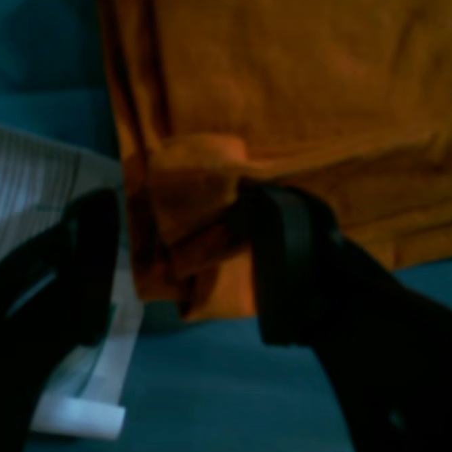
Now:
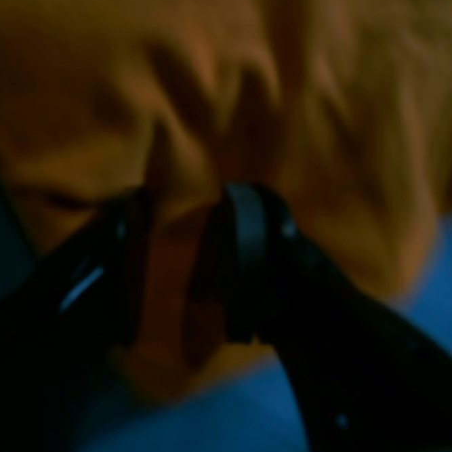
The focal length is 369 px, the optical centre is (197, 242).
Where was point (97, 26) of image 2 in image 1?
out of view
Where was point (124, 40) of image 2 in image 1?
out of view
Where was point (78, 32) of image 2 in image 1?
out of view
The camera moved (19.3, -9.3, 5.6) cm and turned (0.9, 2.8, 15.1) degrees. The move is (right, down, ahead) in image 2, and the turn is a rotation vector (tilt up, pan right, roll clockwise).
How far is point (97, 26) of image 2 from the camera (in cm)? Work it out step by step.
Same point in image 1: out of view, so can't triangulate
Depth ≈ 9.8 cm
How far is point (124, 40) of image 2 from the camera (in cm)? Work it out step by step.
Same point in image 1: out of view, so can't triangulate
Depth ≈ 10.1 cm
